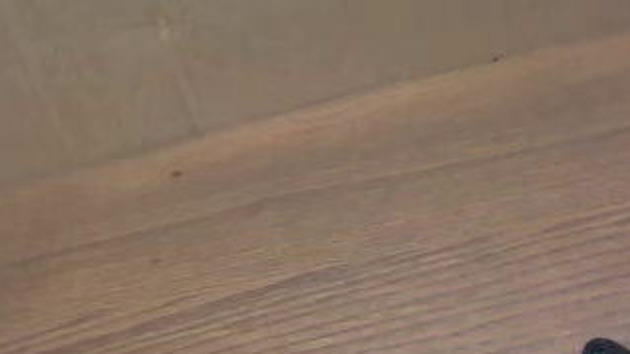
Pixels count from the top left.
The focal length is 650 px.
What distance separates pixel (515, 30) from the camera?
roughly 60.2 cm
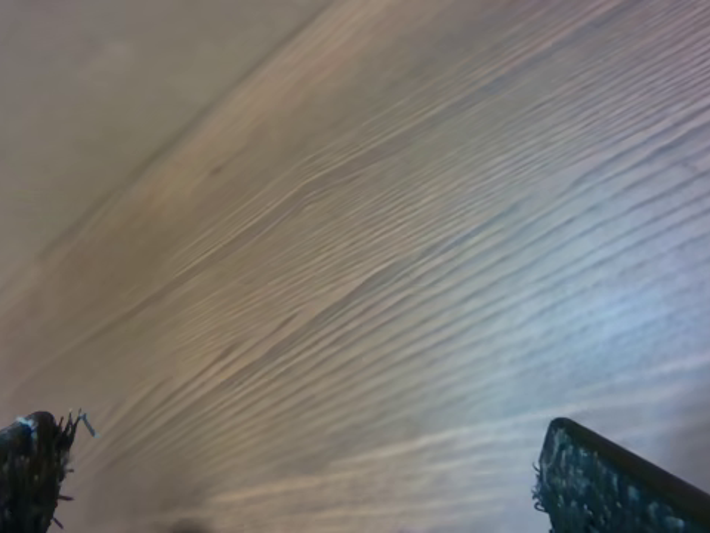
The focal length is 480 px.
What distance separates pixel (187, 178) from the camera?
roughly 50.3 cm
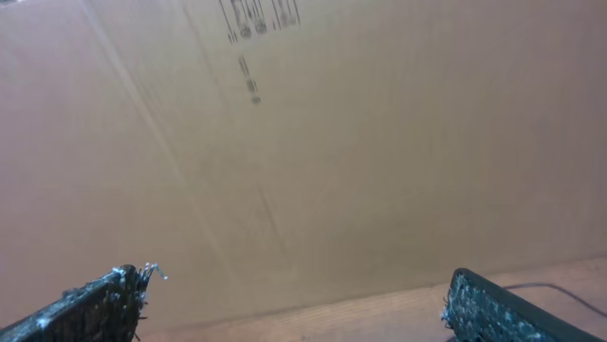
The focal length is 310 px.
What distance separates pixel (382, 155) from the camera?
roughly 54.9 cm
